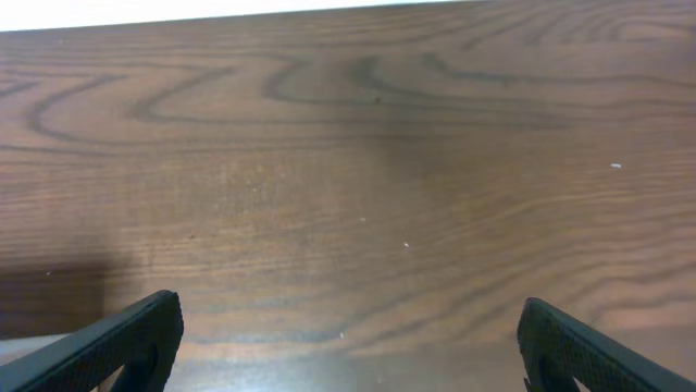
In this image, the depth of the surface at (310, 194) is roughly 13.2 inches.
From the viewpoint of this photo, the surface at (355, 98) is 14.1 inches away.
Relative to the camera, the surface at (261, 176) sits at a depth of 13.4 inches.
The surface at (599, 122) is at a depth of 13.9 inches.
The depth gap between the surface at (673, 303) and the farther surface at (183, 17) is 2.3 inches.
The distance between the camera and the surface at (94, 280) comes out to 12.5 inches.
